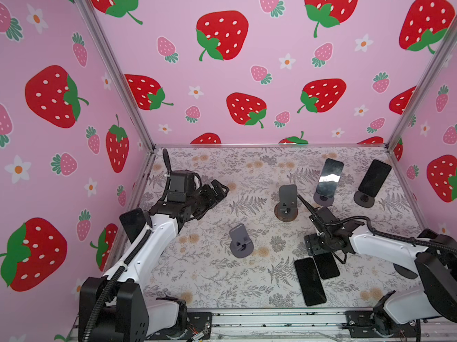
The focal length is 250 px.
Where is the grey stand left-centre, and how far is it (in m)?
(241, 246), 0.859 m
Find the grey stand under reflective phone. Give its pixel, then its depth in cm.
(323, 200), 103.9 cm
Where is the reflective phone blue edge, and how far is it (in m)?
(328, 185), 0.973 m
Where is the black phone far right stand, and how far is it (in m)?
(377, 172), 0.934 m
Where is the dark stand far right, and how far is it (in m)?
(364, 200), 1.038 m
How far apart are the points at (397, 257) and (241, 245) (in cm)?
48.8
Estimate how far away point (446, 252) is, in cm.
49.1
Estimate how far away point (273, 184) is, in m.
1.10
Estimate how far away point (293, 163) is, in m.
1.17
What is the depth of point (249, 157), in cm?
119.4
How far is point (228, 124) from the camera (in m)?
1.17
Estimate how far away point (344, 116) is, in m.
1.16
